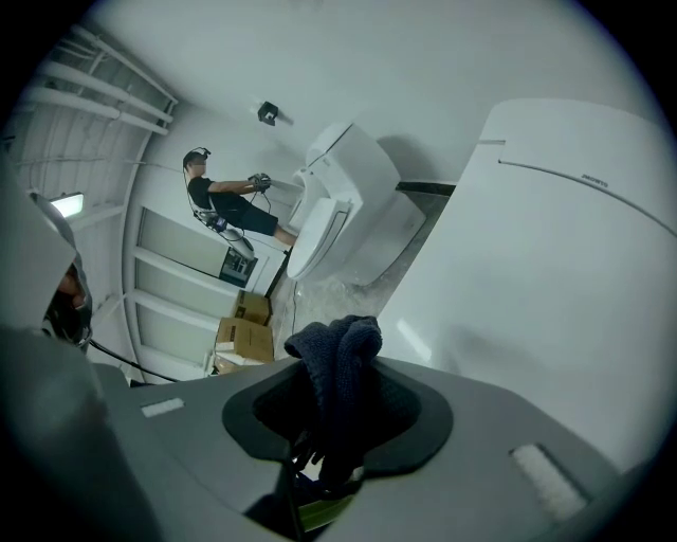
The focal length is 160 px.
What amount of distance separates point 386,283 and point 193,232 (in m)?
3.15

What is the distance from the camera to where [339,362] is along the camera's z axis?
0.273ft

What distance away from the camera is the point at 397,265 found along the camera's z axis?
88.1 cm

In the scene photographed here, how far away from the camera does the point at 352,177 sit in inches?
21.35

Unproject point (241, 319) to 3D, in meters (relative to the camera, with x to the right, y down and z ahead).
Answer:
(-1.228, 0.551, 1.796)

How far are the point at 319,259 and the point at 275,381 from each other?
630 mm

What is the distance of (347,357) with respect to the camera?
84 millimetres

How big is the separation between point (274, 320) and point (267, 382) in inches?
90.95

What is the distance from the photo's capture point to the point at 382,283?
0.92m

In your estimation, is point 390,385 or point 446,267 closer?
point 390,385

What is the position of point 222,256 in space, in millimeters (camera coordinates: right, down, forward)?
(-2082, -338, 2477)

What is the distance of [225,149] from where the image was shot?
4.573 ft

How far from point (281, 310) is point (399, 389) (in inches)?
84.06

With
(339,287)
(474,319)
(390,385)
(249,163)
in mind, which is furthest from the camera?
(249,163)

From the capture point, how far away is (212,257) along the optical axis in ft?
7.95

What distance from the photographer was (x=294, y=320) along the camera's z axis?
5.401 feet

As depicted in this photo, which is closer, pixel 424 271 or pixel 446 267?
pixel 446 267

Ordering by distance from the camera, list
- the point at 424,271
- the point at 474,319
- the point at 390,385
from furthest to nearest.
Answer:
the point at 424,271
the point at 474,319
the point at 390,385

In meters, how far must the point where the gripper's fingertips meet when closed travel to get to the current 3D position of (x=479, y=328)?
0.15

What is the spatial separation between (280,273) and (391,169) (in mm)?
2378

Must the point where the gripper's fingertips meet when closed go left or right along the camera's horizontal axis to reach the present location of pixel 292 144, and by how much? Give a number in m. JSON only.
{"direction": "left", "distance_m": 0.457}

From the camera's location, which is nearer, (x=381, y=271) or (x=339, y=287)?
(x=381, y=271)

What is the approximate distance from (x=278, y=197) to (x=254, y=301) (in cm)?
158.4

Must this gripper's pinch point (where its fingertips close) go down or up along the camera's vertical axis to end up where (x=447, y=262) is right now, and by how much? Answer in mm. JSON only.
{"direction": "up", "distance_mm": 70}

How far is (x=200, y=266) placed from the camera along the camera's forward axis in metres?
2.41

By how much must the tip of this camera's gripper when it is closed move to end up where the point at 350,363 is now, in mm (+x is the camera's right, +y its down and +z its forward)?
(14, -4, -24)

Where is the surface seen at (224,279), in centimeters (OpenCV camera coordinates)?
(-215.5, 8.3, 263.7)
